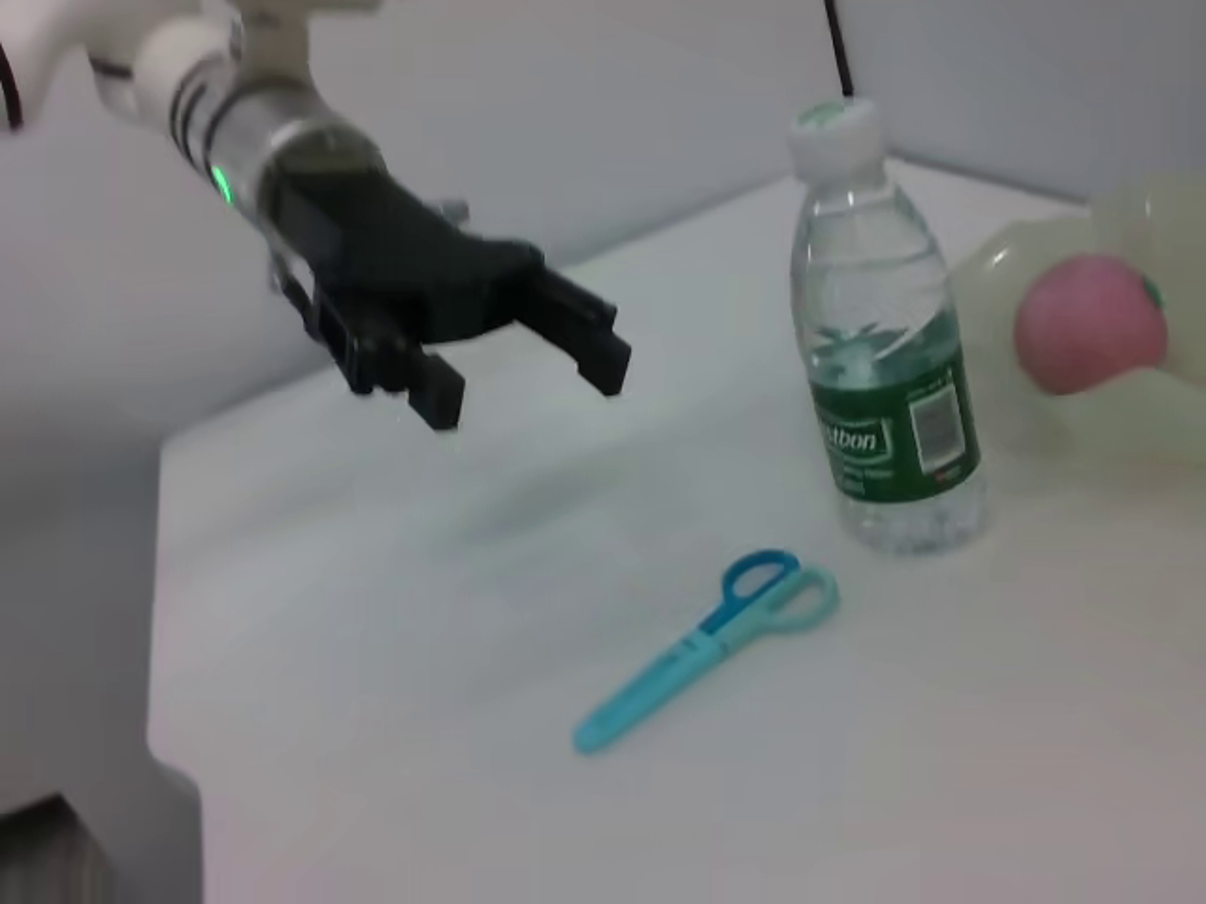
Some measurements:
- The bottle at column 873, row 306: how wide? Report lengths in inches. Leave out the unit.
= 2.3
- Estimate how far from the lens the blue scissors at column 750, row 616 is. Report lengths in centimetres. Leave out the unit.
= 44.8
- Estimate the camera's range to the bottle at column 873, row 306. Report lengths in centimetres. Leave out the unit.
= 41.1
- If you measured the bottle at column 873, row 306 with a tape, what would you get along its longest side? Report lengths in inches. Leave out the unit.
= 7.0
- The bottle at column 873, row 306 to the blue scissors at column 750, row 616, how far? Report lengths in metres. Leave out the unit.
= 0.129
